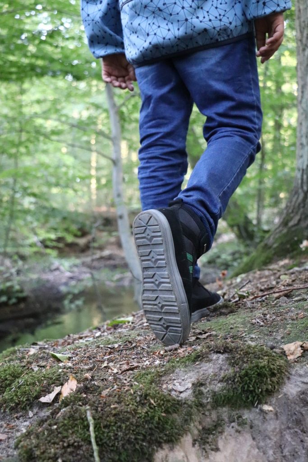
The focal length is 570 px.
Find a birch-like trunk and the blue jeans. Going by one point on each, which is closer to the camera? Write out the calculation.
Birch-like trunk: pixel (120, 195), depth ≈ 311.4 cm
Blue jeans: pixel (220, 127), depth ≈ 114.0 cm
Comparison: 114.0 < 311.4
Closer: blue jeans
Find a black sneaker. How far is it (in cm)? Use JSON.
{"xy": [168, 267], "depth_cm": 100.5}
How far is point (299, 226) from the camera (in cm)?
177.6
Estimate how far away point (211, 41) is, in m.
1.098
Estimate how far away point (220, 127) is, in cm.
114.0
